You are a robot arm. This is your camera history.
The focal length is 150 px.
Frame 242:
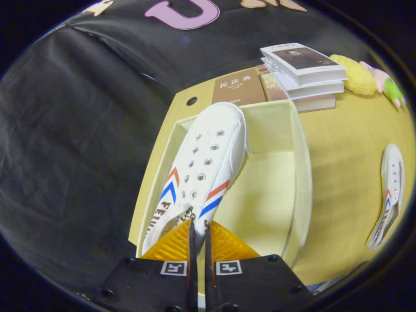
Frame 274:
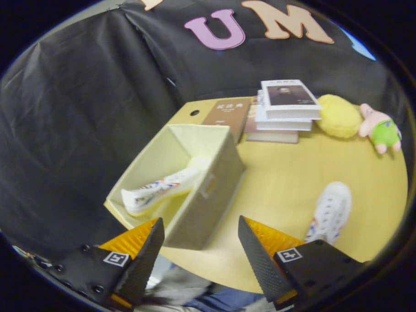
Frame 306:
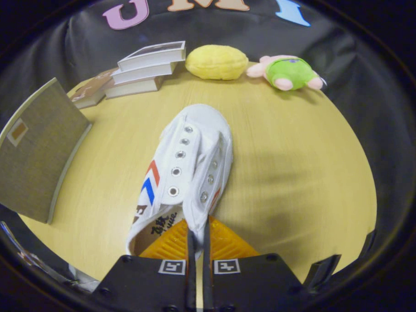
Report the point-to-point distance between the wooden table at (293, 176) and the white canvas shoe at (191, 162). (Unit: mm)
about 163 millimetres
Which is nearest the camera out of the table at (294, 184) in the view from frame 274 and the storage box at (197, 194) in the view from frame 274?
the storage box
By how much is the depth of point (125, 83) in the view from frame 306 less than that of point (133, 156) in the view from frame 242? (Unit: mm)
391 millimetres
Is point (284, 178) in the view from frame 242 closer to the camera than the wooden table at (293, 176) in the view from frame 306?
no
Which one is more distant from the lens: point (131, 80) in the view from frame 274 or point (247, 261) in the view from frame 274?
point (131, 80) in the view from frame 274
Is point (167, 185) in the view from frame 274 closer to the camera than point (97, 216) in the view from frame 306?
no
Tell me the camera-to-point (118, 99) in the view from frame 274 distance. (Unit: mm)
about 717 millimetres
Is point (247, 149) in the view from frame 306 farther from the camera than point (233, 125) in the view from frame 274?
no
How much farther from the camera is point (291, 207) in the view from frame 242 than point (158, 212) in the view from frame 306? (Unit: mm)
98 millimetres
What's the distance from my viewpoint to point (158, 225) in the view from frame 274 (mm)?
about 119 millimetres
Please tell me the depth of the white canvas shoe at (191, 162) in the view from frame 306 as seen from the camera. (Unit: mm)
about 150 millimetres
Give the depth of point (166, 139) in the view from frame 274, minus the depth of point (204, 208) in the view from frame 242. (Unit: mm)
269 millimetres
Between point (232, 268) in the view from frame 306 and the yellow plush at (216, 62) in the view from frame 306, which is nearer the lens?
point (232, 268) in the view from frame 306
